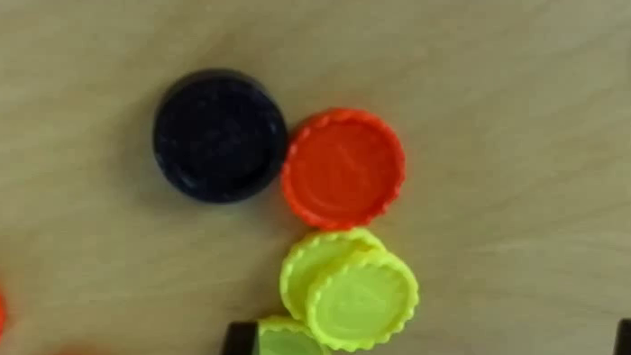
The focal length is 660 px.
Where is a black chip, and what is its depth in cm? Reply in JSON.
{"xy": [218, 129], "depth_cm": 15.6}
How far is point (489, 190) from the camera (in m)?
0.188
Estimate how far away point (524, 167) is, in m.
0.186
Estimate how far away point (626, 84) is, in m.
0.178
